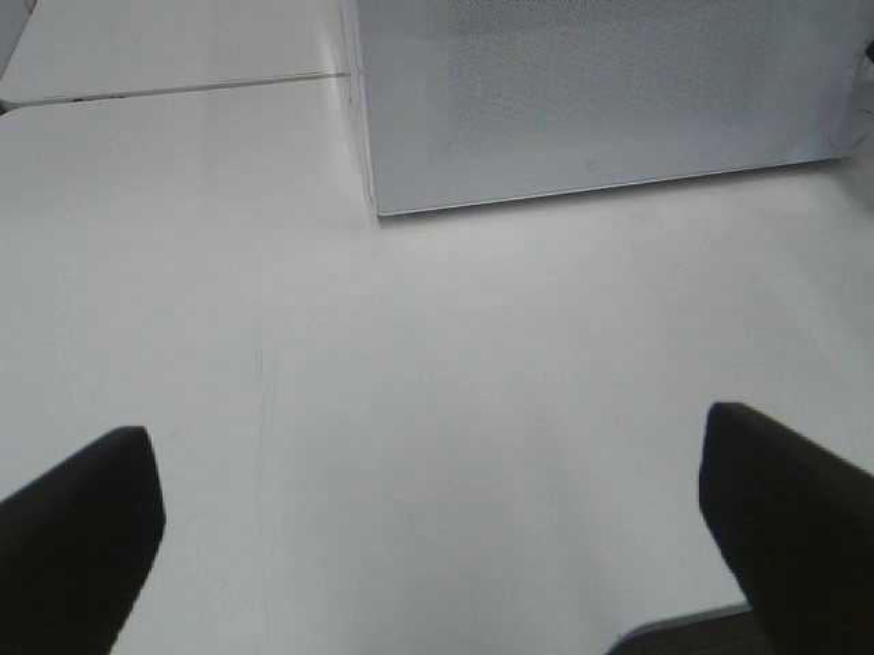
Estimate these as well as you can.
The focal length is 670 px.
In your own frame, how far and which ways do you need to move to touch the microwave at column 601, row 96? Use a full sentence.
In the end effector's own frame, reaching the microwave at column 601, row 96 takes a move of 12.5 cm to the right, 3.5 cm up and 40.1 cm forward.
